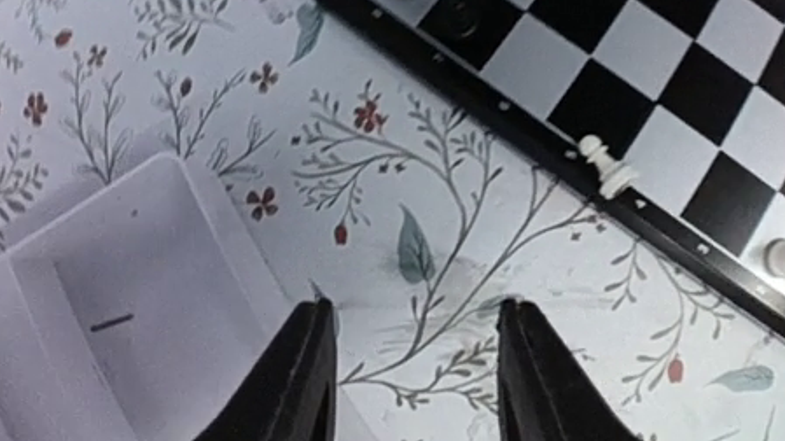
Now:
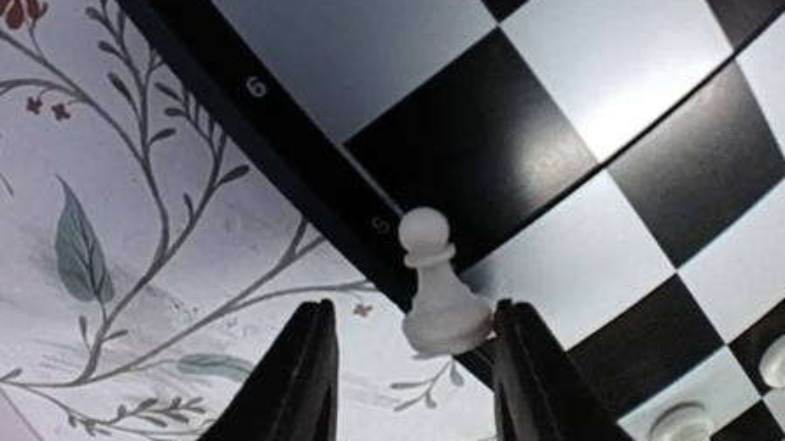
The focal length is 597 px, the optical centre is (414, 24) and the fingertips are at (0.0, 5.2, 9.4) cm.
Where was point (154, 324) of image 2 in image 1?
[461, 285]
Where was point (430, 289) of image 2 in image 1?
[603, 166]
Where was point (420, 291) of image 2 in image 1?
[599, 172]
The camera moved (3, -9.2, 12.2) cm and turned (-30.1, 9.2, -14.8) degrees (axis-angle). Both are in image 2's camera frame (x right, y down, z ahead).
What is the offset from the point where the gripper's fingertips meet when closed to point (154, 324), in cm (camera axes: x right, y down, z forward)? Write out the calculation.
In image 1: (461, 285)
Lens distortion: noticeable, but triangulation still works here
With the camera's turn undone = (461, 285) rotated by (30.1, -9.2, 14.8) degrees = (340, -50)
Parallax in y = -50 - 324 = -374 px
Pixels from centre = -50 - 24 = -74 px
Depth = (focal length * move down - pixels from centre * move ahead) / parallax = (597 * (-9.2) - (-74) * 12.2) / (-374) = (-5492.4 - (-902.8)) / (-374) = -4589.6 / (-374) = 12.3 cm
Right of the camera: about -6.3 cm
Down from the camera: about 7.3 cm
From the fingertips = (right, down, depth) - fingertips = (-6.3, 7.3, 12.3) - (0.0, 5.2, 9.4) = (-6.3, 2.1, 2.9) cm
Between the fingers? no
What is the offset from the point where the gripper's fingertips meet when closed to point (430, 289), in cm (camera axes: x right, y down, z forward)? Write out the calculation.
In image 1: (603, 166)
Lens distortion: noticeable, but triangulation still works here
With the camera's turn undone = (603, 166) rotated by (30.1, -9.2, 14.8) degrees = (500, -121)
Parallax in y = -121 - 289 = -410 px
Pixels from centre = -121 - 24 = -145 px
Depth = (focal length * move down - pixels from centre * move ahead) / parallax = (597 * (-9.2) - (-145) * 12.2) / (-410) = (-5492.4 - (-1769)) / (-410) = -3723.4 / (-410) = 9.1 cm
Right of the camera: about 0.3 cm
Down from the camera: about 4.3 cm
From the fingertips = (right, down, depth) - fingertips = (0.3, 4.3, 9.1) - (0.0, 5.2, 9.4) = (0.3, -0.9, -0.3) cm
Between the fingers? yes
